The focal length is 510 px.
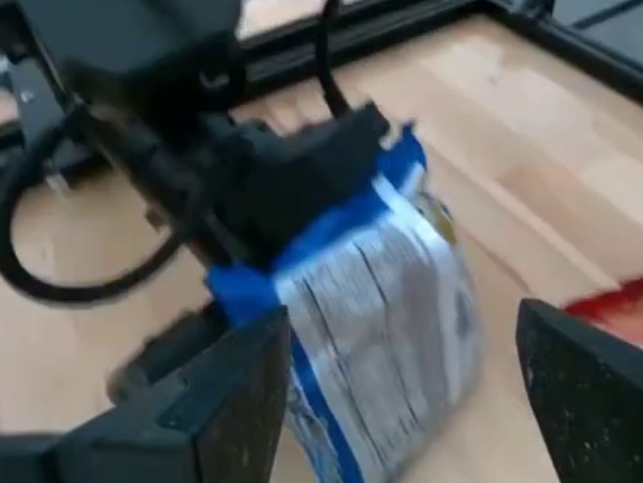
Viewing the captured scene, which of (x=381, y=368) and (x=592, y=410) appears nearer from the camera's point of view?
(x=592, y=410)

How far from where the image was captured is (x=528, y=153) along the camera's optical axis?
0.36 metres

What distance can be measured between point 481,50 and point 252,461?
460 mm

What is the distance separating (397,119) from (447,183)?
0.276 feet

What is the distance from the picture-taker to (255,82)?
1.460ft

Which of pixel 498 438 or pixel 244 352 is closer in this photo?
pixel 244 352

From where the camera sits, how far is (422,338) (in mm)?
199

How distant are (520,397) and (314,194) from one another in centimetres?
14.9

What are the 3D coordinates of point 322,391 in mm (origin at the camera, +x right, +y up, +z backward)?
(0, -54, -183)

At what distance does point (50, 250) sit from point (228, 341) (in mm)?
317

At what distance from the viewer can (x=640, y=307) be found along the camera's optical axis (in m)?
0.23

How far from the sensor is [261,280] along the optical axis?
0.18 m

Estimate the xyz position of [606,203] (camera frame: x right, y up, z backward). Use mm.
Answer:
(187, 25, -321)

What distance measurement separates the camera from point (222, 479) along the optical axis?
0.226 feet

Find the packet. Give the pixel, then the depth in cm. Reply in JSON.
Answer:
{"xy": [376, 335], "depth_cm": 18.8}

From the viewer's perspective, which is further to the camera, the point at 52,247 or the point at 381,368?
the point at 52,247

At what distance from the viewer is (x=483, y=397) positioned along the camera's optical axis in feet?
0.81

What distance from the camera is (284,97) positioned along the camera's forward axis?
0.45m
